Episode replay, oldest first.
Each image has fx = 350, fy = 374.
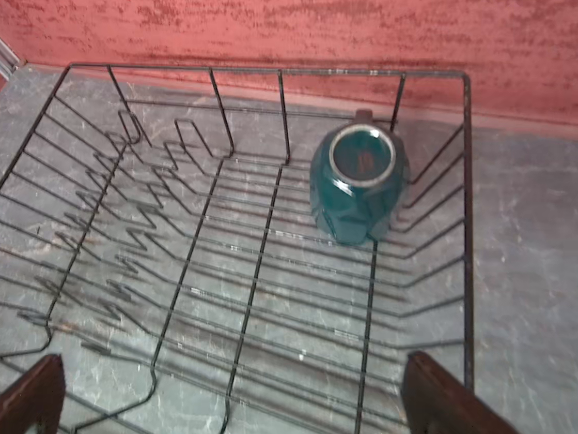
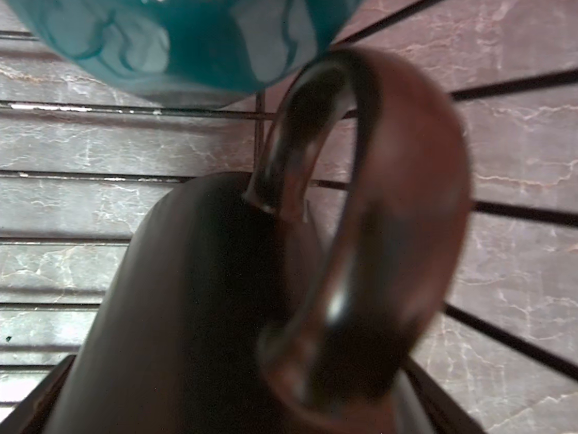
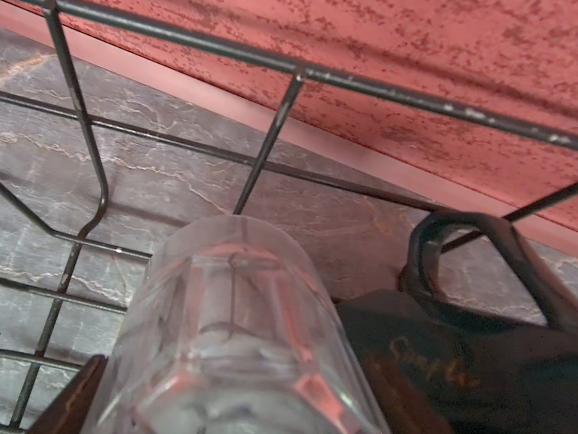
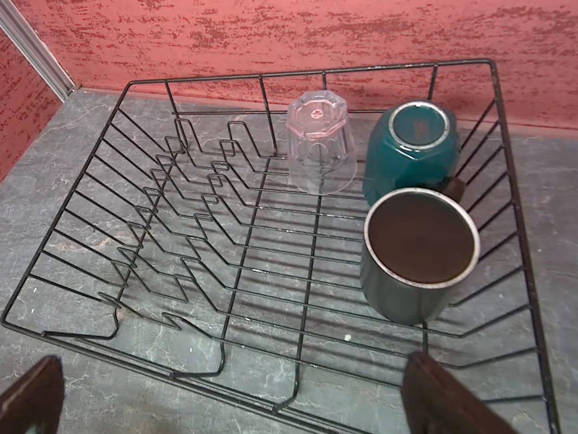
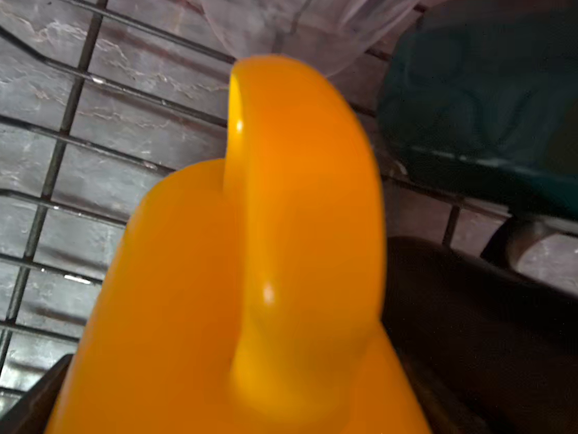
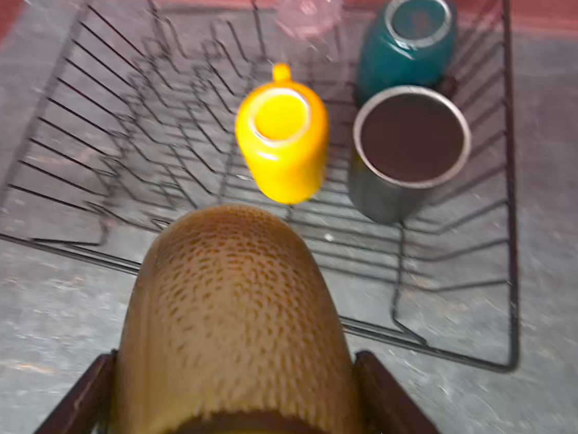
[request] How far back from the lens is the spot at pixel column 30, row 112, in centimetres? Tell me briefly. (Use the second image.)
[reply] Roughly 13.8 cm from the viewpoint.
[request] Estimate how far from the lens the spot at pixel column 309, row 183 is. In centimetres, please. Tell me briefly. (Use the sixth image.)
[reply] Its depth is about 33.7 cm.
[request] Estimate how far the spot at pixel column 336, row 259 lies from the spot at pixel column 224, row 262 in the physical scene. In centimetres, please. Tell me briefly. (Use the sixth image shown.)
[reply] 30.5 cm
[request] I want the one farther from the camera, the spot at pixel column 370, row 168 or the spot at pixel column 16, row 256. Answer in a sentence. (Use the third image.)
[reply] The spot at pixel column 370, row 168 is the more distant one.
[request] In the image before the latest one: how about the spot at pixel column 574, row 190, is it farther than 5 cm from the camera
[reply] Yep.
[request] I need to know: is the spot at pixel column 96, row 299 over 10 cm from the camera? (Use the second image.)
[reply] Yep.
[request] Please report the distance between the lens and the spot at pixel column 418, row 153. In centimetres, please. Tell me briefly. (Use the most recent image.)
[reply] Maybe 27.6 cm.
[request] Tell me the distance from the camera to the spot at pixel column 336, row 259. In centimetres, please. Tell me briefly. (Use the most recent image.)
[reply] It's about 38.2 cm away.
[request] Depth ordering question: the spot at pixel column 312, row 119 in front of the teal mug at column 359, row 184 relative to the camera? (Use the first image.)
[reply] Nope.
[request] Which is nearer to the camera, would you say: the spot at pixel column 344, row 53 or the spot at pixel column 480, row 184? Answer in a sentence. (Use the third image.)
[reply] The spot at pixel column 344, row 53 is the nearer one.
